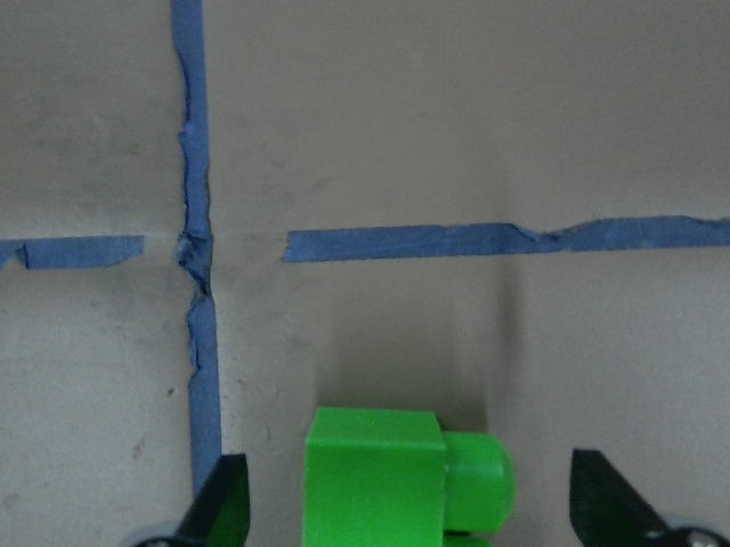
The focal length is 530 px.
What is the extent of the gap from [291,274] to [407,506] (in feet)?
0.255

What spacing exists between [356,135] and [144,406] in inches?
4.44

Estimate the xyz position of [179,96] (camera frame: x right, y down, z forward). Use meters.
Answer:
(-0.060, -0.057, 0.171)

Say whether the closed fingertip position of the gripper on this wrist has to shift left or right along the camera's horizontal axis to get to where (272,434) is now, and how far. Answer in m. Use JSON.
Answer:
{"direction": "left", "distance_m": 0.043}

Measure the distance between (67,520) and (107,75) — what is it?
0.148 meters

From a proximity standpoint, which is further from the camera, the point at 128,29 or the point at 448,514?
the point at 128,29

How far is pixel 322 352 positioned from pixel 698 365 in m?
0.121

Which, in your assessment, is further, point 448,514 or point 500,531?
point 500,531

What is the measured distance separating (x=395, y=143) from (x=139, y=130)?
83mm

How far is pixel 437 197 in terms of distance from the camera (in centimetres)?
17.0

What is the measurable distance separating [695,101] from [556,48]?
0.047 m

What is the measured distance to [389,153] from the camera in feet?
0.557

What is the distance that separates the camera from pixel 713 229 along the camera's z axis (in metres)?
0.168

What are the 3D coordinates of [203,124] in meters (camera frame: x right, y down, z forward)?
(-0.053, -0.048, 0.171)

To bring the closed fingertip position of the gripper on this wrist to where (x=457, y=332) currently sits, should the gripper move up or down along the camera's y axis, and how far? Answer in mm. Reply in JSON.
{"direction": "up", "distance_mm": 39}

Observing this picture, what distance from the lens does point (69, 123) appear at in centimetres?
17.2

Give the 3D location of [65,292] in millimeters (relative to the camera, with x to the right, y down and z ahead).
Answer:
(-99, 6, 174)

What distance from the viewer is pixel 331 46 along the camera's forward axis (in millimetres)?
169

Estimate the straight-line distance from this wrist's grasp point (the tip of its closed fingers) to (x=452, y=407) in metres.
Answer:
0.024

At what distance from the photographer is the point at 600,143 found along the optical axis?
0.552 ft

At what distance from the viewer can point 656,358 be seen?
170 millimetres

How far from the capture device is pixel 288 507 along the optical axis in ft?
0.574

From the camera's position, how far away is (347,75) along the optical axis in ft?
0.556

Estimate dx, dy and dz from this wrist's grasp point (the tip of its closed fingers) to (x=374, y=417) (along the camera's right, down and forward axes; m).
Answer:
(-0.010, -0.013, 0.002)
